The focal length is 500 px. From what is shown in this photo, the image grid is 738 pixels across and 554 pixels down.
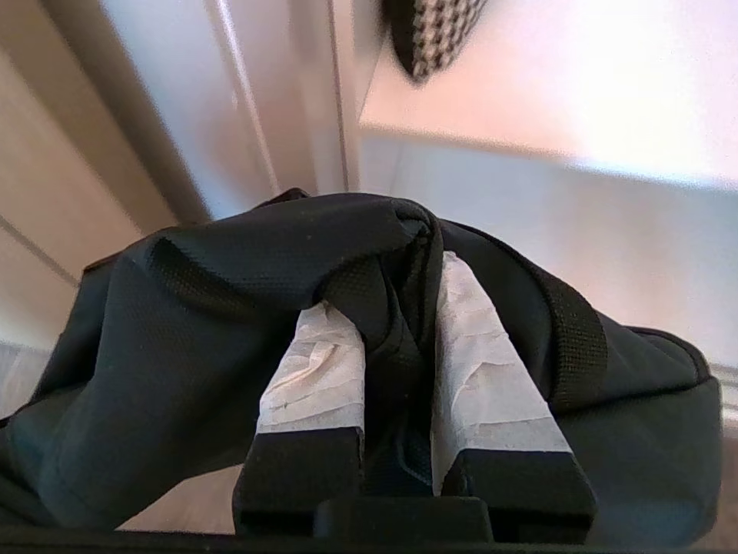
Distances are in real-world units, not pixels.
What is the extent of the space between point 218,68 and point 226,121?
0.058 meters

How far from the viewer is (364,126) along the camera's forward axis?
58.5 cm

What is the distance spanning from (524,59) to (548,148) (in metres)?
0.141

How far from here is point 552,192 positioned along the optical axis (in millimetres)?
1107

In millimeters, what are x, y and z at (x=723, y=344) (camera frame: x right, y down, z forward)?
(654, 125, 950)

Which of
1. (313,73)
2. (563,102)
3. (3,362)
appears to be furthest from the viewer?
(3,362)

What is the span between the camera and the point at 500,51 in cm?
63.0

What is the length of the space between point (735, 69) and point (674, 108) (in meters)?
0.106

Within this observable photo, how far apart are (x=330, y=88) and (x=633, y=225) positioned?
82.2 cm

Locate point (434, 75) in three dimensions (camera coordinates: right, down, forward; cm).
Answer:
(7.9, -24.4, 61.2)

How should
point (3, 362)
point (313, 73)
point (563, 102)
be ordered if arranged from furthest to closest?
point (3, 362), point (563, 102), point (313, 73)

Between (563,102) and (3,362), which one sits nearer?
(563,102)

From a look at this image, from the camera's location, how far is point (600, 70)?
2.015ft

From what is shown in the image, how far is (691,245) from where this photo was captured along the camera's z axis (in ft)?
3.426

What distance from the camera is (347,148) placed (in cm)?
61.4

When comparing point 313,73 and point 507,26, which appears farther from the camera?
point 507,26

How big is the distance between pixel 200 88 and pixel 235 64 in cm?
4.1

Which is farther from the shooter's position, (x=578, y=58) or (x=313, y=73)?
(x=578, y=58)

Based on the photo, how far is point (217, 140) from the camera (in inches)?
18.11

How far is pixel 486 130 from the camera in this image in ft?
1.874

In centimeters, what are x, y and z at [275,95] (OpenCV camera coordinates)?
(-7.9, -15.2, 41.8)

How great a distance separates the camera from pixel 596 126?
1.876ft

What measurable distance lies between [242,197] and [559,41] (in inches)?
17.32
